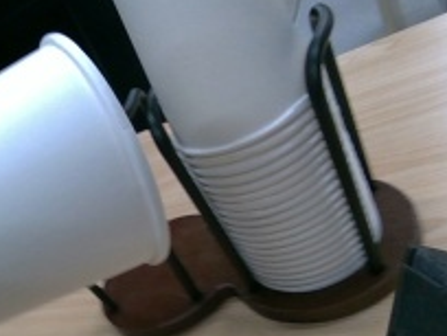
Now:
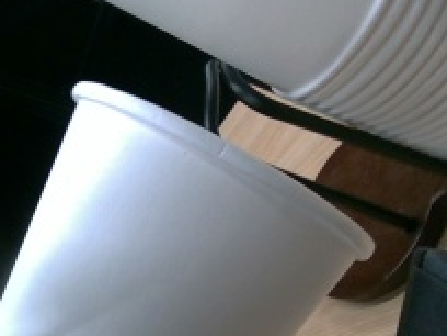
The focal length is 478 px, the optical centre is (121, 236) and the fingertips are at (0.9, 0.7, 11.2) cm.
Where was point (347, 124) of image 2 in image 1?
[204, 195]
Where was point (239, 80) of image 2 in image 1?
[156, 113]
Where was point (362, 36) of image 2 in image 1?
[249, 141]
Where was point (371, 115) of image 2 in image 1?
[221, 198]
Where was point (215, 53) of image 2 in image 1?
[151, 80]
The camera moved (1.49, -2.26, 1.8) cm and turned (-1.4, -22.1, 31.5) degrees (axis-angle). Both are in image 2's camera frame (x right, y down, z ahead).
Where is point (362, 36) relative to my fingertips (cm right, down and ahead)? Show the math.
Same point in image 1: (249, 141)
Lens distortion: small
Corrected for the turn = (249, 141) rotated by (1.4, 22.1, -31.5) degrees = (380, -7)
Parallax in y = -7 − 36 = -43 px
Pixels from centre = -7 − 236 = -243 px
Depth = (focal length × move down − pixels from centre × move ahead) ÷ parallax = (478 × (-2.26) − (-243) × 1.8) ÷ (-43) = (-1080.28 − (-437.4)) ÷ (-43) = -642.88 ÷ (-43) = 15.0 cm
Right of the camera = (x − centre x) × depth ÷ focal length = (362 − 121) × 15.0 ÷ 478 = 7.6 cm
Down from the camera = (y − centre y) × depth ÷ focal length = (36 − 236) × 15.0 ÷ 478 = -6.3 cm
Offset = (right, down, depth) − fingertips = (7.6, -6.3, 15.0) − (0.9, 0.7, 11.2) = (6.7, -7.0, 3.8) cm
Would closing now pinch that exact spot? no
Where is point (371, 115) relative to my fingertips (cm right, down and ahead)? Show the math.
Same point in image 1: (221, 198)
Lens distortion: small
Corrected for the turn = (221, 198) rotated by (1.4, 22.1, -31.5) degrees = (385, 70)
Parallax in y = 70 − 115 = -45 px
Pixels from centre = 70 − 236 = -166 px
Depth = (focal length × move down − pixels from centre × move ahead) ÷ parallax = (478 × (-2.26) − (-166) × 1.8) ÷ (-45) = (-1080.28 − (-298.8)) ÷ (-45) = -781.48 ÷ (-45) = 17.4 cm
Right of the camera = (x − centre x) × depth ÷ focal length = (371 − 121) × 17.4 ÷ 478 = 9.1 cm
Down from the camera = (y − centre y) × depth ÷ focal length = (115 − 236) × 17.4 ÷ 478 = -4.4 cm
Offset = (right, down, depth) − fingertips = (9.1, -4.4, 17.4) − (0.9, 0.7, 11.2) = (8.2, -5.1, 6.2) cm
Would closing now pinch that exact spot? no
